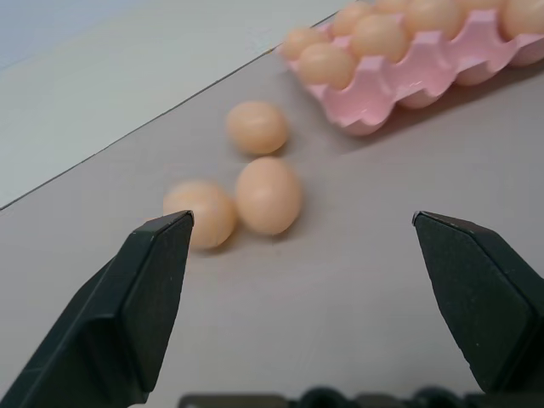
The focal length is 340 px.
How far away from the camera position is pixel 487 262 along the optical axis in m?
0.070

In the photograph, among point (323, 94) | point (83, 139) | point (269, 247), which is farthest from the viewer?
point (83, 139)

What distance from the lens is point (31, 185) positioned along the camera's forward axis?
0.293 metres

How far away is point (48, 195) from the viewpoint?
0.279 metres

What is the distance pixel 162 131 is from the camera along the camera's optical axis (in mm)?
300

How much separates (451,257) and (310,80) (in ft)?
0.634

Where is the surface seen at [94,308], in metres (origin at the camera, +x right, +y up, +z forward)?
(-0.032, -0.018, 0.059)

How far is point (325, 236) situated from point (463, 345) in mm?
115

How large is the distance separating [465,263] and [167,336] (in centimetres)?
7.2

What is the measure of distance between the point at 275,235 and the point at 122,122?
0.217 m

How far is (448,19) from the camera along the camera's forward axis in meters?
0.240

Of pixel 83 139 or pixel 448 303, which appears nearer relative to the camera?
pixel 448 303

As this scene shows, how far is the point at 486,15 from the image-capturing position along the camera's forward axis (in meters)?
0.237

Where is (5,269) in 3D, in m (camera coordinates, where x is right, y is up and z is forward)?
(-0.191, -0.045, 0.234)

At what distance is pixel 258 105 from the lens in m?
0.236

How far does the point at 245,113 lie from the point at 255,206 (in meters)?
0.082

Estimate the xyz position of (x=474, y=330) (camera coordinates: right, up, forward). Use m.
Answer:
(0.046, -0.028, 0.075)

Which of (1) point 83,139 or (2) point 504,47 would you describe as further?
(1) point 83,139

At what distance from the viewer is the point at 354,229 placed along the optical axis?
190 mm

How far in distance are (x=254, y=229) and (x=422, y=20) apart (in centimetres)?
19.8

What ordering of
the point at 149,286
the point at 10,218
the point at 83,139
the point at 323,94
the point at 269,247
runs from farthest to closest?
the point at 83,139 > the point at 10,218 > the point at 323,94 > the point at 269,247 > the point at 149,286

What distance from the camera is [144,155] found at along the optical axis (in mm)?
282
